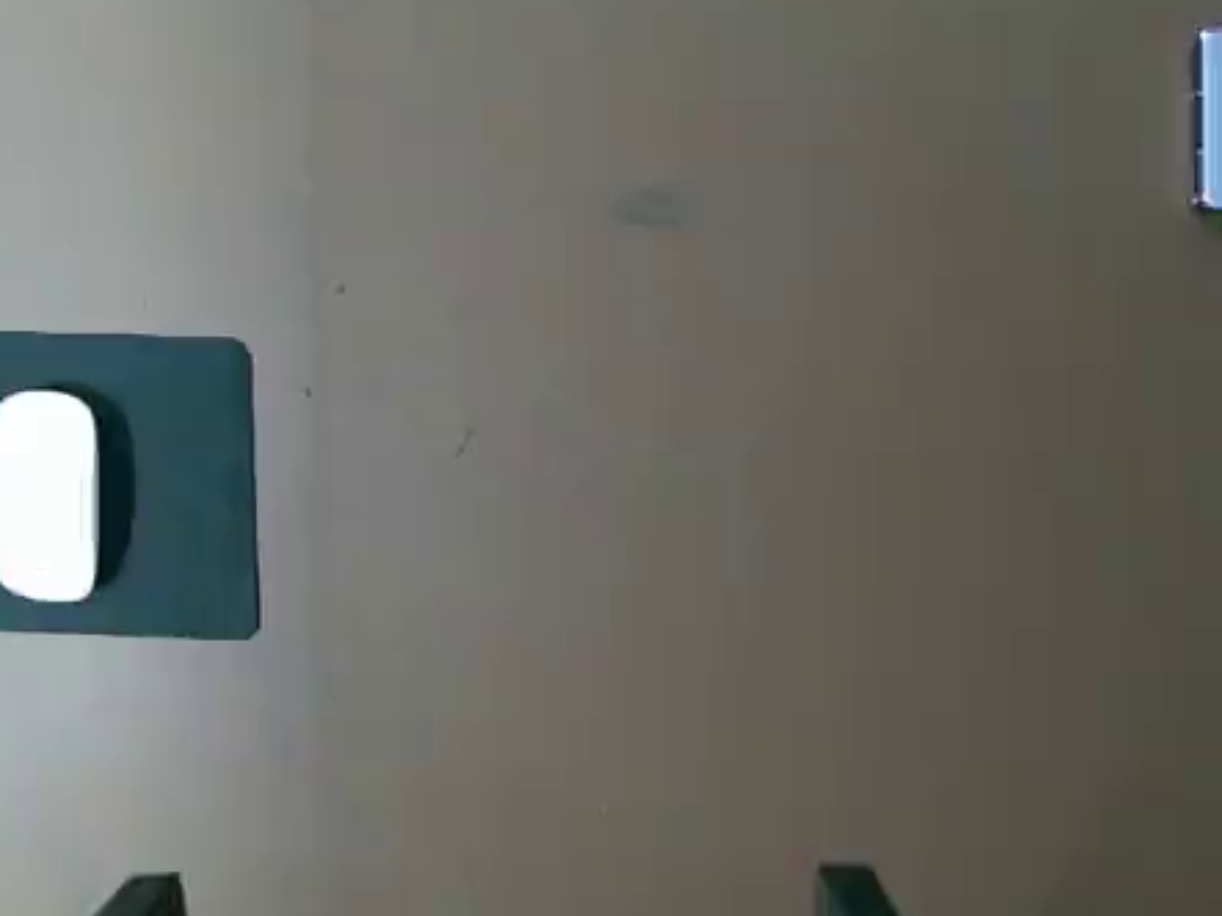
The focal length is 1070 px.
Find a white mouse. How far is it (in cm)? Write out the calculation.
Position in the image: (42, 434)
Opposite edges: (39, 390), (39, 600)
Span in the image = 600 − 390 = 210 px
True span ≈ 11.1 cm
Distance from the camera = focal length × true span / span in the image = 1070 × 11.1 / 210 = 56.6 cm
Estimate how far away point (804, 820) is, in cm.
59.9
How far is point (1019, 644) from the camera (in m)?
0.578
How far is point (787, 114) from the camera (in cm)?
53.0
